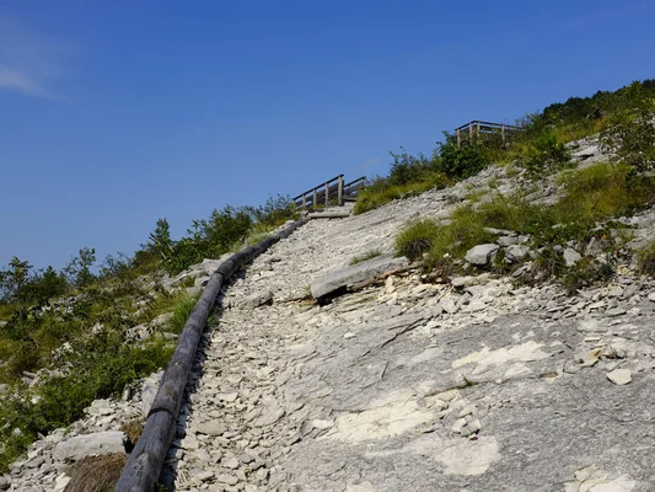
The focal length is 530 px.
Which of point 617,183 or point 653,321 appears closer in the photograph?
point 653,321

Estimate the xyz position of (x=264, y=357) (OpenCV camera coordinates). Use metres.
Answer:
(-0.82, 1.45, 6.96)

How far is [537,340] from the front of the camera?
4985mm

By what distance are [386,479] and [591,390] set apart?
170 cm

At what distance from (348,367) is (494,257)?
8.28 ft

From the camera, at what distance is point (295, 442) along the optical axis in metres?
4.94

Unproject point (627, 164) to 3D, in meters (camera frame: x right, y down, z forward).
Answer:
(4.64, -1.26, 8.15)

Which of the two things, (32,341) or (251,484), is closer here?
(251,484)

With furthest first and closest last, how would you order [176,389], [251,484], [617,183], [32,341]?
1. [32,341]
2. [617,183]
3. [176,389]
4. [251,484]

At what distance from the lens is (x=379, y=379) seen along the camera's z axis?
5440 mm

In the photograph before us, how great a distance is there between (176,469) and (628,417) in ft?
11.7

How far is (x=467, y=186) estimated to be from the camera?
41.2 ft

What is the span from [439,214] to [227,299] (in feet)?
14.7

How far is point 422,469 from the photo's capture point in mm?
3916

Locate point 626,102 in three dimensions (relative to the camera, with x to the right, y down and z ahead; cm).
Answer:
(767, -368, 1353)

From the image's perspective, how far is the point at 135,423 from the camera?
5.43 meters

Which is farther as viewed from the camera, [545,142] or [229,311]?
[545,142]

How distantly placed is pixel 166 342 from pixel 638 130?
801 centimetres

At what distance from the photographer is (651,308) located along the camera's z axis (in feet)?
15.7

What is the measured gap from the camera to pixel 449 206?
11419 millimetres

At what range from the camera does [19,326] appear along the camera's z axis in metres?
10.5

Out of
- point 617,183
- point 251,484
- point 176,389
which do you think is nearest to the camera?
point 251,484

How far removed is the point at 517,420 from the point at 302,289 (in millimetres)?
5651
